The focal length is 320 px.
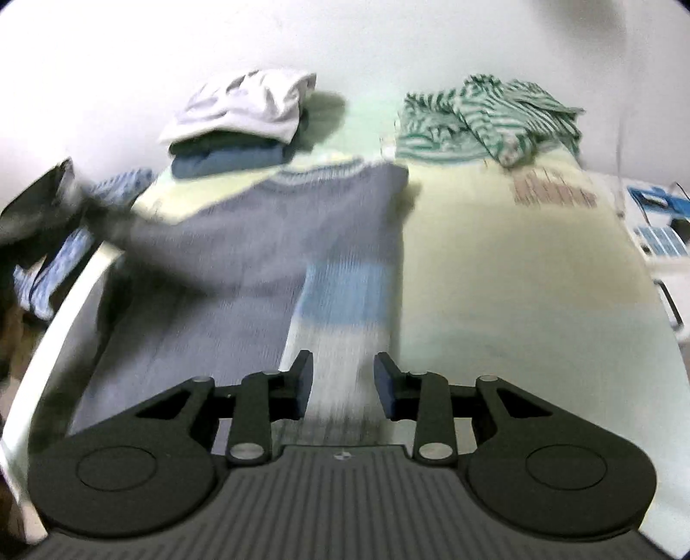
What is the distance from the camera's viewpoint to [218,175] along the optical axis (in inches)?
19.21

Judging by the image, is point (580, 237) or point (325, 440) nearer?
point (325, 440)

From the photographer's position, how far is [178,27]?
1.497 feet

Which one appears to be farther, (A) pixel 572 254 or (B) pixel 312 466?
(A) pixel 572 254

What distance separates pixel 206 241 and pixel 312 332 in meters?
0.183

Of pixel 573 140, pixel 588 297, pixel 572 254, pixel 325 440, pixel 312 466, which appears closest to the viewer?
pixel 312 466

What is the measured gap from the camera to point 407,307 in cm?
25.5

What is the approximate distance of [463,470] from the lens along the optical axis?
0.161 feet

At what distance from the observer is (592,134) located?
508 millimetres

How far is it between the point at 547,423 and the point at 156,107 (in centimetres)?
87.5

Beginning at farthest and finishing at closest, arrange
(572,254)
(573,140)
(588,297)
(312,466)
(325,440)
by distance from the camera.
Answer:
1. (573,140)
2. (572,254)
3. (588,297)
4. (325,440)
5. (312,466)

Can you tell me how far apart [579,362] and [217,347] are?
0.294 meters

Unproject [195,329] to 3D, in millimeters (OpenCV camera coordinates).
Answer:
(-134, 46, 267)

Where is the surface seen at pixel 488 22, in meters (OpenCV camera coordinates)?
(0.274, -0.484, 0.410)

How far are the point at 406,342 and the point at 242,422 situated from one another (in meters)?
0.182

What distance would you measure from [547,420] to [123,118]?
96.3 cm

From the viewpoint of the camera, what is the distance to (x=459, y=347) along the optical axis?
0.734ft

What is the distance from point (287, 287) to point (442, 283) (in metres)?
0.135

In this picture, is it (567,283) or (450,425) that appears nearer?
(450,425)

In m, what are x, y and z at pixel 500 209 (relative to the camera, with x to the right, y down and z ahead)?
(0.174, -0.077, 0.322)

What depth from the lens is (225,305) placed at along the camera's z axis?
11.02 inches

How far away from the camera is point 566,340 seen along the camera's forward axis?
8.13 inches

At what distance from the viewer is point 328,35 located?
485mm
